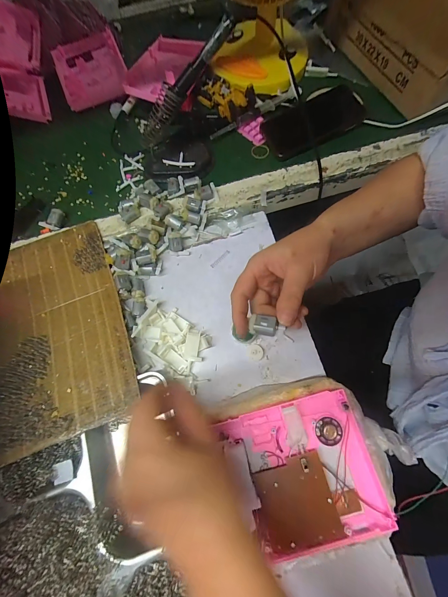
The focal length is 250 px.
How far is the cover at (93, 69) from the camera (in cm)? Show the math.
Edge pixels: (80, 39), (104, 103)
True size across the line of sight: about 13.4 cm
Size in the image = sqrt((104 - 80)^2 + (103 - 39)^2) = 68 px
Distance = focal length * true size / size in the image = 250 * 13.4 / 68 = 49.3 cm
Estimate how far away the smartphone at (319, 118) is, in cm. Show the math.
Edge pixels: (265, 143), (361, 100)
True size across the line of sight: about 18.3 cm
Size in the image = sqrt((361 - 265)^2 + (143 - 100)^2) = 105 px
Distance = focal length * true size / size in the image = 250 * 18.3 / 105 = 43.6 cm
